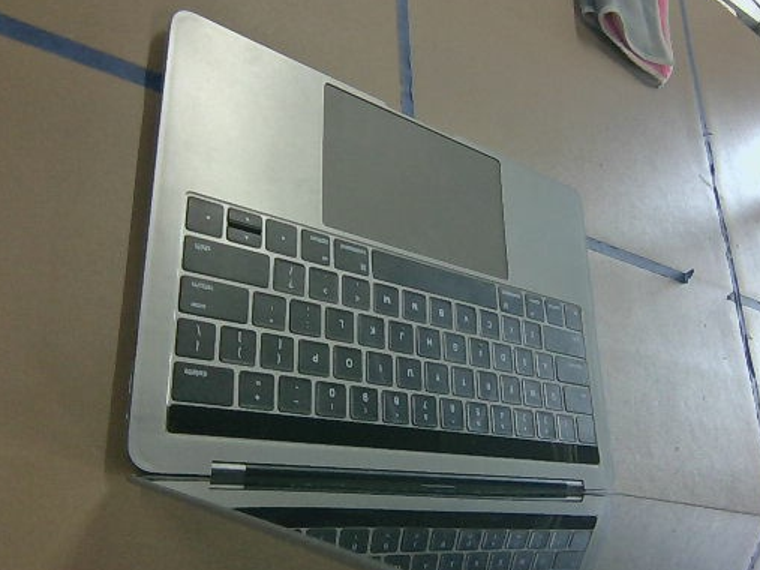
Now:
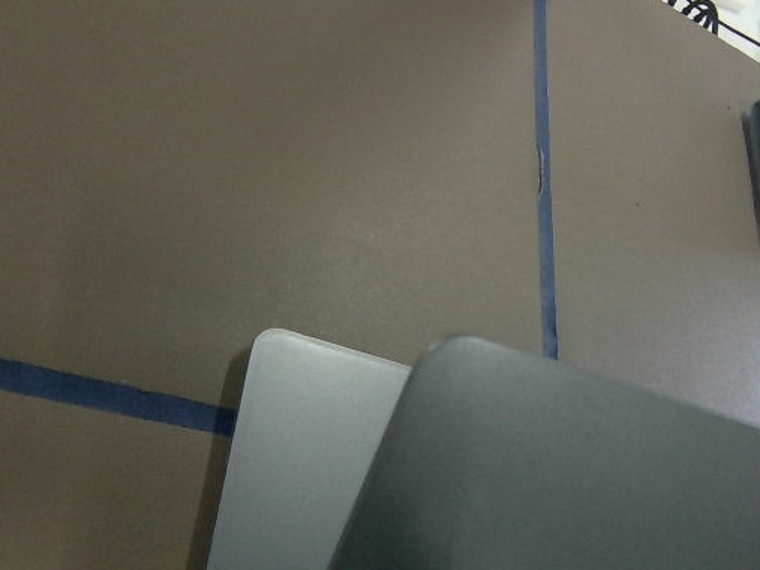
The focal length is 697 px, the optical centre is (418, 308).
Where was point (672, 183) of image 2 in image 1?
out of view
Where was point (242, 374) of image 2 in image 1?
[164, 44]
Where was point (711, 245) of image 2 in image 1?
[536, 23]
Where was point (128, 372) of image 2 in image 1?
[73, 30]
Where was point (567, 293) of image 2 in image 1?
[419, 37]
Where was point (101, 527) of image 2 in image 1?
[68, 135]
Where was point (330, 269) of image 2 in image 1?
out of view
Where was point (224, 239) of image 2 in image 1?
out of view
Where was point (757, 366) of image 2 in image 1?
[570, 120]
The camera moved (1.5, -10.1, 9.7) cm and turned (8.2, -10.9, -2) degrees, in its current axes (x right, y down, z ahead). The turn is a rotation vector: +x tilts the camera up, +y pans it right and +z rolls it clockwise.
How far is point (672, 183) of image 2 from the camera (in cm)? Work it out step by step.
Same point in image 1: out of view, so can't triangulate
Estimated depth ≈ 46.2 cm
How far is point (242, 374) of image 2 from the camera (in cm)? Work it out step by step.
Same point in image 1: (164, 44)
Lens distortion: small
Corrected for the turn = (164, 44) rotated by (-8.2, 10.9, 2) degrees = (320, 157)
Parallax in y = 157 − 374 = -217 px
Pixels from centre = 157 − 308 = -151 px
Depth = (focal length × move down − pixels from centre × move ahead) / parallax = (697 × (-10.1) − (-151) × 9.7) / (-217) = (-7039.7 − (-1464.7)) / (-217) = -5575 / (-217) = 25.7 cm
